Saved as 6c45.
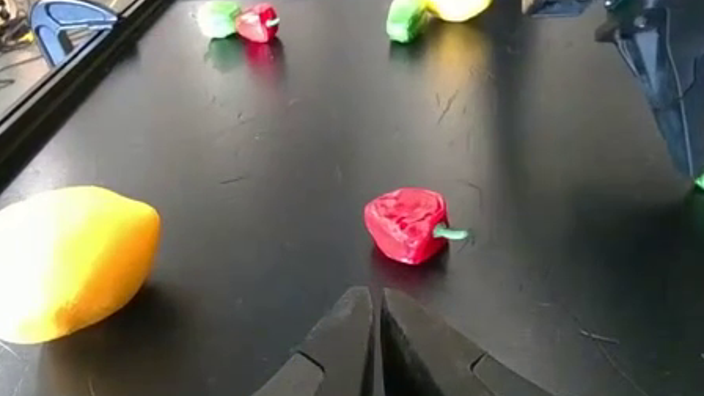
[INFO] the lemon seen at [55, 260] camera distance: 18.5 cm
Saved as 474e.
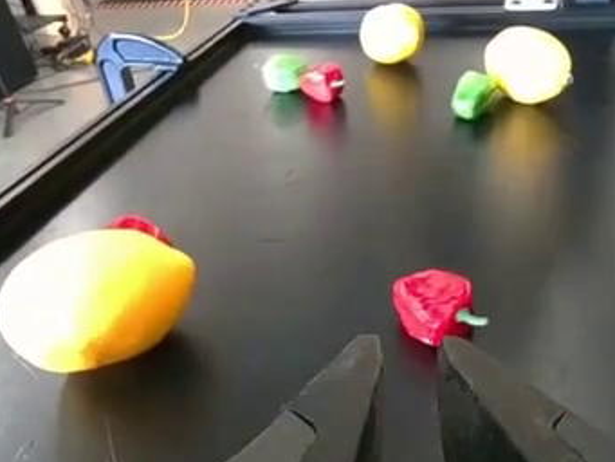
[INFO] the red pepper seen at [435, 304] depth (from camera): 23.8 cm
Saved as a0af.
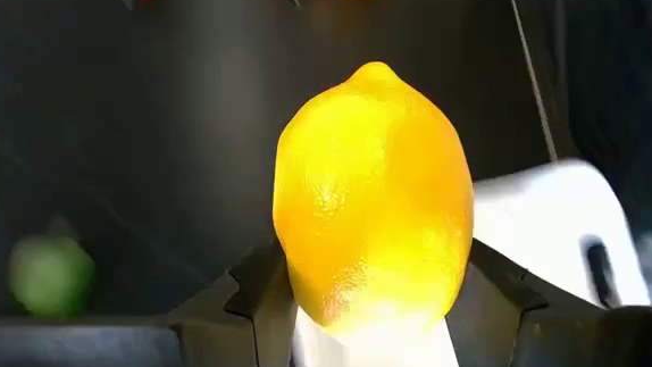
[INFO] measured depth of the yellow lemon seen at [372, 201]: 7.2 cm
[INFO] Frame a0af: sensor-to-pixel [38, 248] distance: 19.8 cm
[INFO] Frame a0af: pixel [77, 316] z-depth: 21.3 cm
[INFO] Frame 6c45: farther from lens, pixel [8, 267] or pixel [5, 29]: Pixel [5, 29]
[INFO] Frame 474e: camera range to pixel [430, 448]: 20.5 cm
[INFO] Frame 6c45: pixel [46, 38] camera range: 49.2 cm
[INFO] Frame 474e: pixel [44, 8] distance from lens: 393.2 cm
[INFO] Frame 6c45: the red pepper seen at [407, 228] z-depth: 20.8 cm
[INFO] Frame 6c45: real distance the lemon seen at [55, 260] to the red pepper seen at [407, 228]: 13.6 cm
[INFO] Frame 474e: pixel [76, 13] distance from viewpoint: 397.9 cm
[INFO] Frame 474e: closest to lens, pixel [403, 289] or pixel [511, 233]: Pixel [403, 289]
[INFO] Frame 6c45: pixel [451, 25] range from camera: 39.8 cm
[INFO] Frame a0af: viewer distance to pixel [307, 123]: 8.1 cm
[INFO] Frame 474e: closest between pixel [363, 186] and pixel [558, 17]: Pixel [363, 186]
